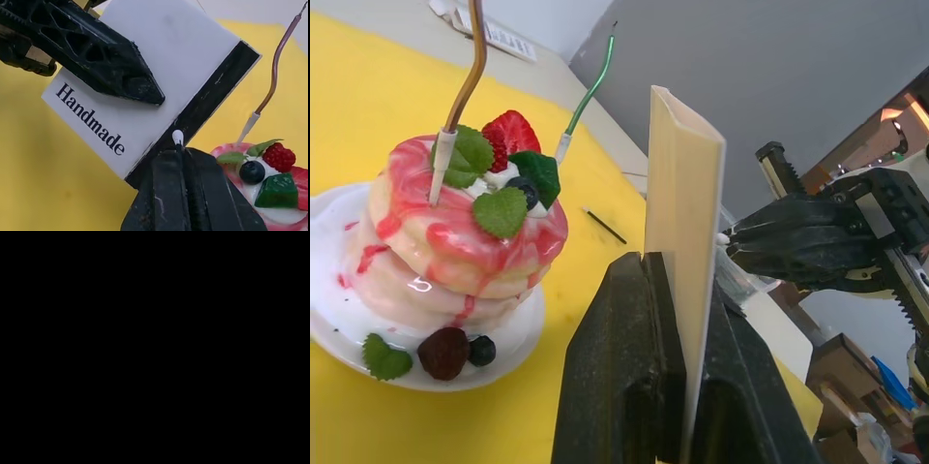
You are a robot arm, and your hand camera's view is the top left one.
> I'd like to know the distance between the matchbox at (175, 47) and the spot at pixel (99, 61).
3.5 cm.
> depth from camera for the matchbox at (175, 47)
13.3 cm.
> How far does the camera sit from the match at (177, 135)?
11.3 cm.
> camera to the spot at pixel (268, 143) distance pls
18.1 cm.
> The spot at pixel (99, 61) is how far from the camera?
13.3 cm.
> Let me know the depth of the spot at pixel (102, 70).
13.1 cm.
